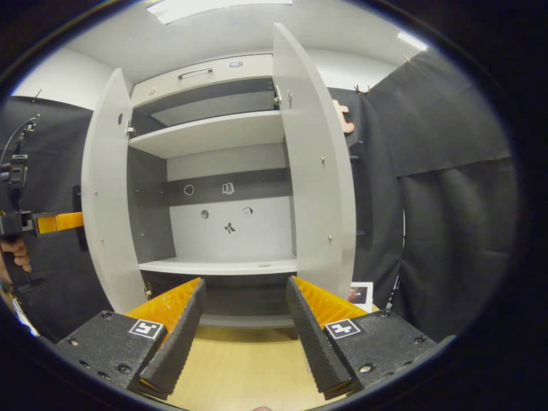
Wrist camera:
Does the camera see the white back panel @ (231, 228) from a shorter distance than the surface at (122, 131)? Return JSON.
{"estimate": false}

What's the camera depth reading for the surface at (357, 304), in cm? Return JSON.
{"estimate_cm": 49.8}

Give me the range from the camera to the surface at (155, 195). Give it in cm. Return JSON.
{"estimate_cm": 56.9}

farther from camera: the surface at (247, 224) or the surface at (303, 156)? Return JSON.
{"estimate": "surface at (247, 224)"}

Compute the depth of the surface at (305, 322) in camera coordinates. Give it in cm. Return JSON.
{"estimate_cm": 8.9}

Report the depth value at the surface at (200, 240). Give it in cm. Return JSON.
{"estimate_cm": 69.8}

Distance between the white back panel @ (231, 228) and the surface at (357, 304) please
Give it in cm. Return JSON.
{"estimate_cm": 57.9}

